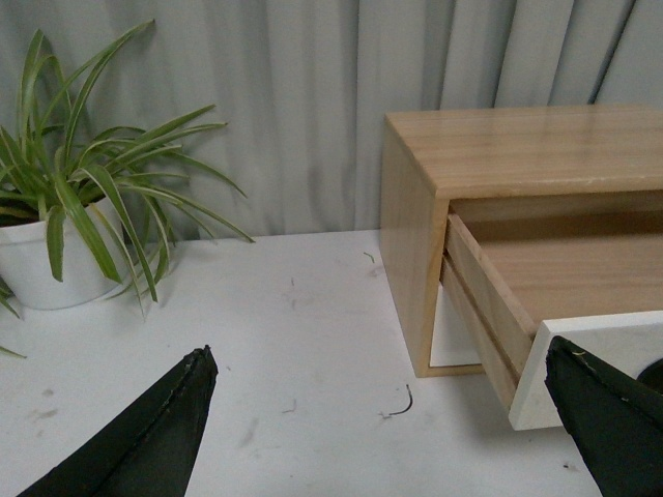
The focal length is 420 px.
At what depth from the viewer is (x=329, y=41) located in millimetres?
525

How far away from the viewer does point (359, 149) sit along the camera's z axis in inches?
23.34

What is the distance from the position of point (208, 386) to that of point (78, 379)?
0.412m

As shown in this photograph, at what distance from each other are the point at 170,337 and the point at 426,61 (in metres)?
0.473

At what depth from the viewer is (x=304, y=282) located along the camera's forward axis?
560 millimetres

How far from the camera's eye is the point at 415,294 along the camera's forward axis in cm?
39.1

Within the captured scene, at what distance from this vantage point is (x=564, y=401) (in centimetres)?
9.4

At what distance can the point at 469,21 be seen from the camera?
0.508 meters

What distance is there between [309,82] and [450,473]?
1.562ft

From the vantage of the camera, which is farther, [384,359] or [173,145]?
[173,145]

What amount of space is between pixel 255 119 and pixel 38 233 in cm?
29.8

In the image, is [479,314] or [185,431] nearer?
[185,431]

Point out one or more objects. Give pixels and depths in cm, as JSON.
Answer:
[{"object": "plain white panel", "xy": [452, 342], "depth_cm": 38.7}, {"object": "white pot", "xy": [78, 273], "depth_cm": 49.9}]

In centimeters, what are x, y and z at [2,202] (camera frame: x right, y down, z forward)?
(-39.6, -6.2, 49.2)

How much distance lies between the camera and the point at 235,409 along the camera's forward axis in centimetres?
38.7

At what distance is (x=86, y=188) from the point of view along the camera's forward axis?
1.583ft

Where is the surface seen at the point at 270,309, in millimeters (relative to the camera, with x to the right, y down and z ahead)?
(-75, 68, 514)

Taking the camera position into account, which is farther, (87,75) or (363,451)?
(87,75)
